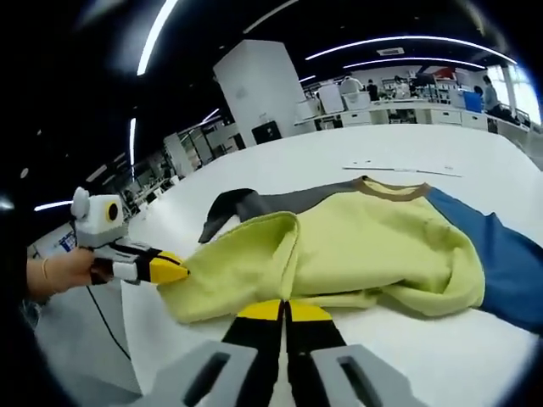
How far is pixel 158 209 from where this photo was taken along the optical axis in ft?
2.752

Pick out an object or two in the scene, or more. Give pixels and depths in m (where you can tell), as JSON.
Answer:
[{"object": "tan collar", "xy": [390, 188], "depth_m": 0.256}, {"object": "broad blue sleeve", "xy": [500, 254]}]

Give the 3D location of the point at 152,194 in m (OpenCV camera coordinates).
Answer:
(-3.579, -0.649, 4.036)

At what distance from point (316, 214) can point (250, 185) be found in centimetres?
30.5

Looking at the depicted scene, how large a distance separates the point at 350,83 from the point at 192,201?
4.141m

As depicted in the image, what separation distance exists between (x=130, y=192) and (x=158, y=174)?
1145mm

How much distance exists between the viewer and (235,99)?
2.534m

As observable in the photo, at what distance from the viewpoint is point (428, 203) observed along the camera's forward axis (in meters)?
0.189

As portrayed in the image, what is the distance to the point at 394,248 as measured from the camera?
0.498ft

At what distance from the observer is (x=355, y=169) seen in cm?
37.6

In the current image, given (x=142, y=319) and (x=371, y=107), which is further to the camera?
(x=371, y=107)

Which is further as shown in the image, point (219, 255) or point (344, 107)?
point (344, 107)

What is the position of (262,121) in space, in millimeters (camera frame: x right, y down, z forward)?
(-278, -1496, 2485)

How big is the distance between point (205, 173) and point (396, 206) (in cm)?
120.2

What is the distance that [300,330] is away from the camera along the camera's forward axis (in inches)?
2.96

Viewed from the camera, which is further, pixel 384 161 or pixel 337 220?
pixel 384 161

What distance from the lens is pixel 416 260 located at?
12.5 cm

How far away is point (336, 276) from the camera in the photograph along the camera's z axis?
0.444ft
